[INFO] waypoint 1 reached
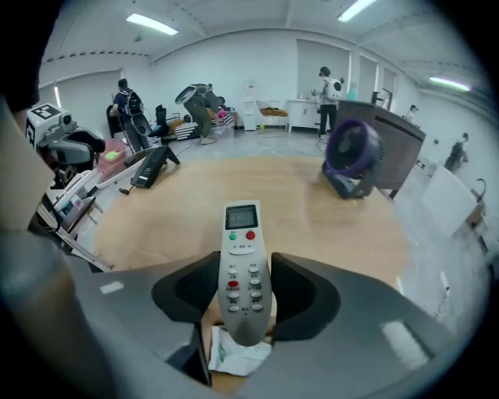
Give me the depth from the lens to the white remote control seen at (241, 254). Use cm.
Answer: about 9 cm
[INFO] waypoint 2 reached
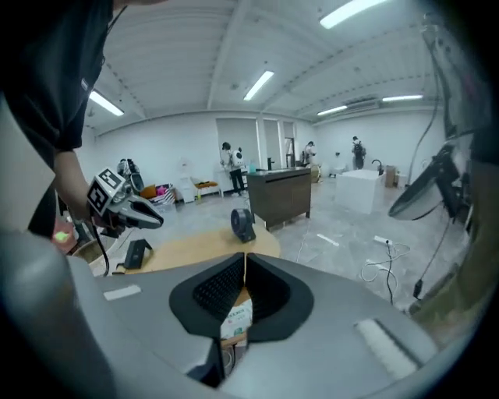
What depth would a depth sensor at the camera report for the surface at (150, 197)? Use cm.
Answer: about 271 cm
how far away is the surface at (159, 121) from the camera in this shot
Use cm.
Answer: about 264 cm
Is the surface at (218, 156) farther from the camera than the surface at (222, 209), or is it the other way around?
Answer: the surface at (218, 156)
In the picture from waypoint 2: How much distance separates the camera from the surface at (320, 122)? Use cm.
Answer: about 406 cm
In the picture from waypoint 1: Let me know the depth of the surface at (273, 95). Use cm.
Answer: about 238 cm
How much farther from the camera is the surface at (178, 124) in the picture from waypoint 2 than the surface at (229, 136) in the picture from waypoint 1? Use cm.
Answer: 55 cm
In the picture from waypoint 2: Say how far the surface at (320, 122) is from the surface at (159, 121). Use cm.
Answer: about 594 cm
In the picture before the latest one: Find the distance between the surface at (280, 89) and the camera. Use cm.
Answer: about 225 cm
